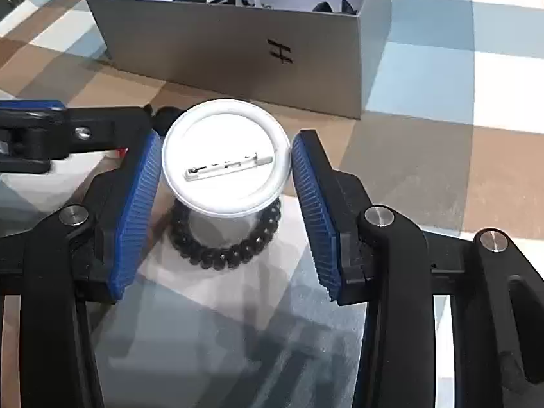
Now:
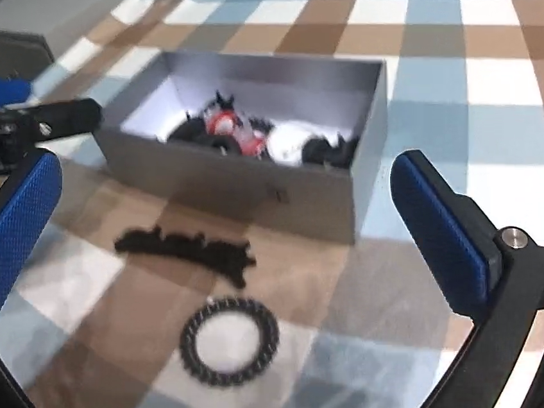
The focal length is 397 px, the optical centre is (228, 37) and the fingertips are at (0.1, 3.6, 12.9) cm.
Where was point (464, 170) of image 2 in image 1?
[471, 56]
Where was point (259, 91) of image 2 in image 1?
out of view
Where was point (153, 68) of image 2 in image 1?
out of view
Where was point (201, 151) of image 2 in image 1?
[202, 5]
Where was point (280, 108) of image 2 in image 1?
out of view
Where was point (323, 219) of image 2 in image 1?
[328, 81]
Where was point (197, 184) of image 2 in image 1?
[197, 52]
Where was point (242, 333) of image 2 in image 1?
[238, 210]
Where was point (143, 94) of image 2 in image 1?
out of view
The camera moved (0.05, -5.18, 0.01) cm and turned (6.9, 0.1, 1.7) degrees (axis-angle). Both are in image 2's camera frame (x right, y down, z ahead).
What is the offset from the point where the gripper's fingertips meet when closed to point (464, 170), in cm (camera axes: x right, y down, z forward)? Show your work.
In image 1: (471, 56)
Lens distortion: too large to triangulate
Depth by eye ≈ 21.1 cm
Right of the camera ≈ 15.1 cm
Down from the camera ≈ 8.5 cm
From the fingertips = (right, down, depth) − fingertips = (15.1, 8.5, 21.1) − (0.1, 3.6, 12.9) = (15.0, 4.9, 8.2) cm
Would the fingertips close on that exact spot? no
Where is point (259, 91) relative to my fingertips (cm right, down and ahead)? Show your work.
In image 1: out of view, so can't triangulate
Depth by eye ≈ 29.5 cm
Right of the camera = (x − centre x) × depth / focal length = (259 − 228) × 29.5 / 397 = 2.3 cm
Down from the camera = (y − centre y) × depth / focal length = (91 − 37) × 29.5 / 397 = 4.0 cm
From the fingertips = (right, down, depth) − fingertips = (2.3, 4.0, 29.5) − (0.1, 3.6, 12.9) = (2.2, 0.4, 16.6) cm
Would the fingertips close on that exact spot? no
